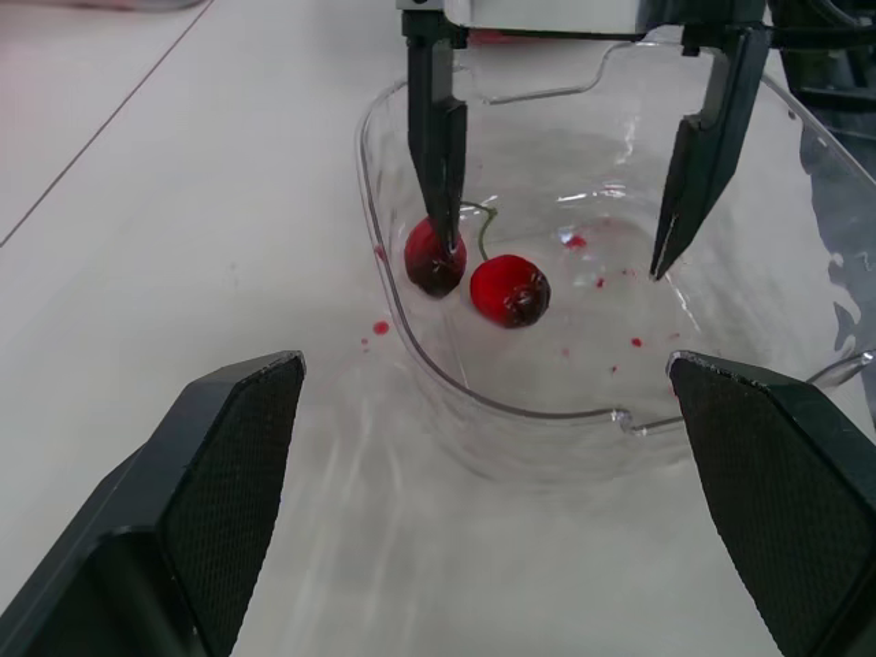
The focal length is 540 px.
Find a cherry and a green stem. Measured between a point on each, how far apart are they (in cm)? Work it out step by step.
Cherry: pixel (509, 288), depth: about 22.4 cm
Green stem: pixel (490, 211), depth: about 27.2 cm
Difference in the image plane: about 4.3 cm
Depth difference = 27.2 - 22.4 = 4.8 cm
Total distance = sqrt(difference in the image plane^2 + depth difference^2) = sqrt(4.3^2 + 4.8^2) = 6.4 cm
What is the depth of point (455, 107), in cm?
18.2
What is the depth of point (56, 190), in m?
0.290
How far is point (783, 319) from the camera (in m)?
0.236
